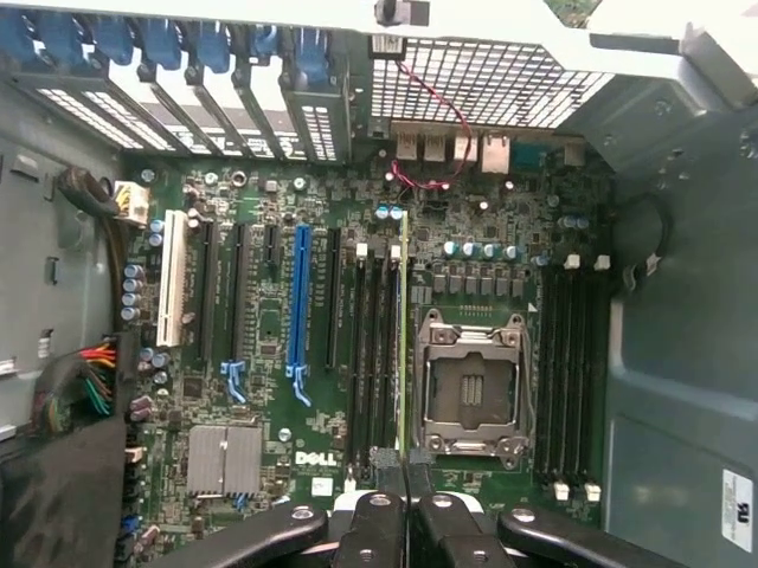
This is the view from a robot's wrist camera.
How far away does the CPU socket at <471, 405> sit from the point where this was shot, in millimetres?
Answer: 306 millimetres
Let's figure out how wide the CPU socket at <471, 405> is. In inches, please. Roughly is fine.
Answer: 3 inches
